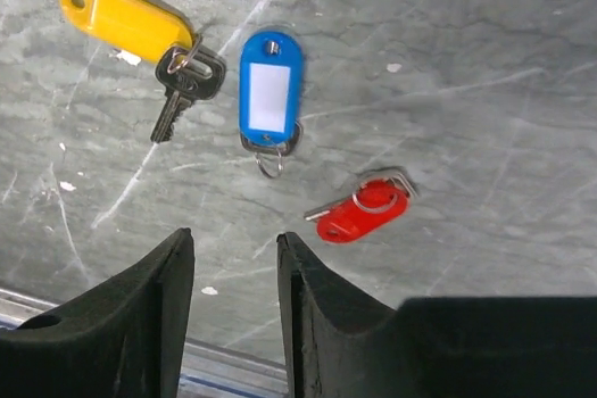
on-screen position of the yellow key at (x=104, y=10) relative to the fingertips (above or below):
above
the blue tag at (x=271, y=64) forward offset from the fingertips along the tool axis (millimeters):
52
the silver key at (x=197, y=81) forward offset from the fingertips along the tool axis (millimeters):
57
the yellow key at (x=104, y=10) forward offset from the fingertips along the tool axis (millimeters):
64
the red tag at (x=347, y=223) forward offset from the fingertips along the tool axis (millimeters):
36
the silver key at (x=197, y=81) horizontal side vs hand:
left
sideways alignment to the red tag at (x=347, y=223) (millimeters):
47 to the right
